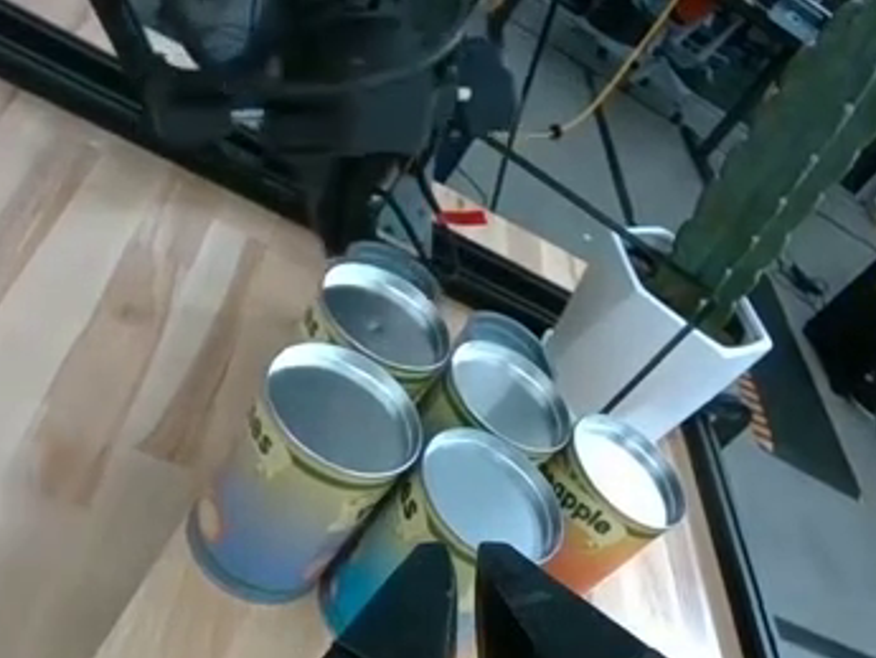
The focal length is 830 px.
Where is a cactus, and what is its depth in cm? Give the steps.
Pixel: (821, 120)
Opposite edges: (755, 118), (835, 181)
Apparent size = √((835 - 755)² + (181 - 118)²) = 102 px
True size ≈ 6.1 cm
Distance from the camera = focal length · true size / apparent size = 830 · 6.1 / 102 = 49.6 cm
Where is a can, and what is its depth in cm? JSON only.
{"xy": [331, 443], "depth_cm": 30.7}
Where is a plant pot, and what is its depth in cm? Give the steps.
Pixel: (618, 326)
Opposite edges: (565, 312), (726, 388)
Apparent size = √((726 - 565)² + (388 - 312)²) = 178 px
True size ≈ 12.6 cm
Distance from the camera = focal length · true size / apparent size = 830 · 12.6 / 178 = 58.8 cm
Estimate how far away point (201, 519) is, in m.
0.352
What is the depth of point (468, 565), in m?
0.310
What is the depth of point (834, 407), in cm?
323.1
